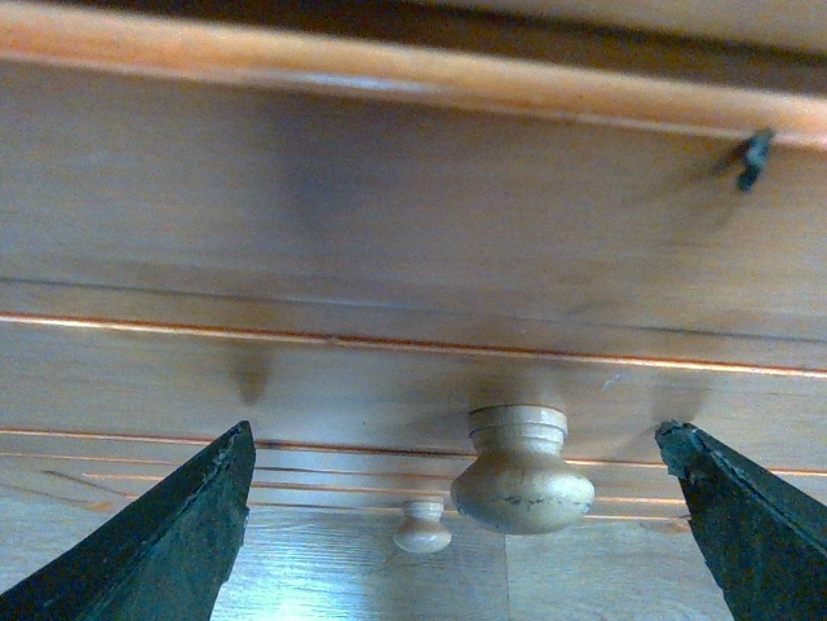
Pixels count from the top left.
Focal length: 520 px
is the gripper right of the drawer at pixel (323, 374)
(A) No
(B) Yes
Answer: B
